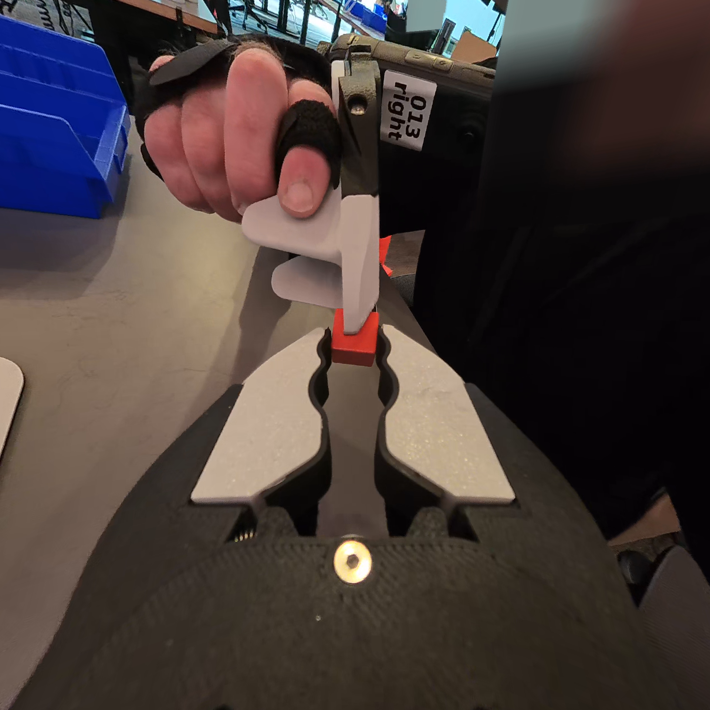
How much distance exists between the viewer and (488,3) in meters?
2.94

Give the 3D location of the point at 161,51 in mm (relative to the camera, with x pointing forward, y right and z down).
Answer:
(1310, -849, -1332)

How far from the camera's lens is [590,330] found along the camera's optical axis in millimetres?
272

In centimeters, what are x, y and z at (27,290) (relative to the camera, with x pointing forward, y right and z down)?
(26.1, -28.6, -5.6)

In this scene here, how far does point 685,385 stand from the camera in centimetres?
23.8

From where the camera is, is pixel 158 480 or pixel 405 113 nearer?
pixel 158 480

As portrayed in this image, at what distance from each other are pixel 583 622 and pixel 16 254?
0.44 m

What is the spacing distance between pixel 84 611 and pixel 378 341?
10.1cm

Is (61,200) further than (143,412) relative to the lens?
Yes

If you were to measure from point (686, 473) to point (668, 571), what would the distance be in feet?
0.65

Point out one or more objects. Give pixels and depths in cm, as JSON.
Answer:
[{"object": "blue bin", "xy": [57, 134], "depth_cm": 26.0}, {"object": "red cube", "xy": [353, 351], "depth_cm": 12.9}, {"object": "grey table", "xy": [115, 307], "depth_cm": 27.9}]

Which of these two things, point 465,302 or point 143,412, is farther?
point 465,302

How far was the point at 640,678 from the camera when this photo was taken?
0.04 m

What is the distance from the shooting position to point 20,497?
184mm

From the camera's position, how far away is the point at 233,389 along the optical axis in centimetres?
9.1

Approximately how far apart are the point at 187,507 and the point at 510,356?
341mm

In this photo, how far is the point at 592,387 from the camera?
0.924ft

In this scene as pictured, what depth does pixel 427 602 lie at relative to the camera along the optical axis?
0.04 metres
